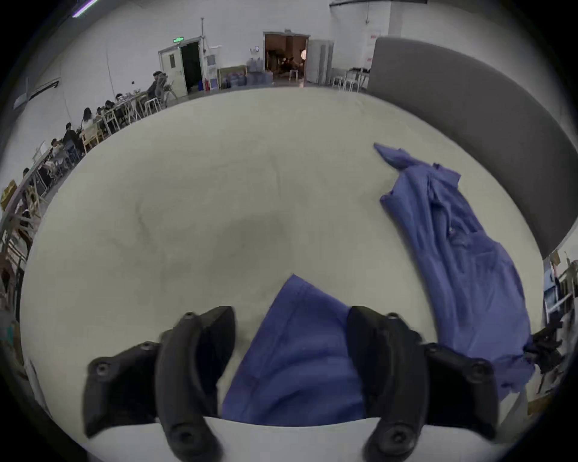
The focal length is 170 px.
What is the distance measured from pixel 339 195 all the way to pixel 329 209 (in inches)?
1.13

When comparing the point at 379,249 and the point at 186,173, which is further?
the point at 186,173

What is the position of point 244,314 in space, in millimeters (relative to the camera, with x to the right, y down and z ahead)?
(-35, 64, 120)

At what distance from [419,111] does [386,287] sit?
3.500ft

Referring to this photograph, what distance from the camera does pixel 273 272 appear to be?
0.14m

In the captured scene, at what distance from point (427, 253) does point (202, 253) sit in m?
0.23

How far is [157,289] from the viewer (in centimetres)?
12.5

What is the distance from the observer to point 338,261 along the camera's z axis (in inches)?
5.88

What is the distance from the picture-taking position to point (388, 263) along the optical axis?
0.489ft

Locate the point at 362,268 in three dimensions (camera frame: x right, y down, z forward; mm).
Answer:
(67, 34, 146)

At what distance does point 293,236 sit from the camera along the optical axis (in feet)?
0.54

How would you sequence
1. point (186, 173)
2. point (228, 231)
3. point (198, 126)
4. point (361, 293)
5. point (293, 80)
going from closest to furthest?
point (361, 293) → point (228, 231) → point (186, 173) → point (198, 126) → point (293, 80)

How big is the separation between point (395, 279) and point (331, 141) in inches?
10.62

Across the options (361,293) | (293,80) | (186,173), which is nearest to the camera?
(361,293)

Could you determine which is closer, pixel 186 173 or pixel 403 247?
pixel 403 247

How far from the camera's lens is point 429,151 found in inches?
13.59

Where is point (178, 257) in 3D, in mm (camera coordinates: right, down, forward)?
(-108, 25, 145)

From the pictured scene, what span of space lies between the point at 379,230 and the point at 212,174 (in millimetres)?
230

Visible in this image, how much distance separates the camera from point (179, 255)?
14.6cm

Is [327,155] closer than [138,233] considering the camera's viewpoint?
No

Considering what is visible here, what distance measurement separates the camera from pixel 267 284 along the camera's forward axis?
0.14 metres

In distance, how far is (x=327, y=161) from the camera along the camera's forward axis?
24.8 centimetres

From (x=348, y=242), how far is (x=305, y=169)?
12.5cm
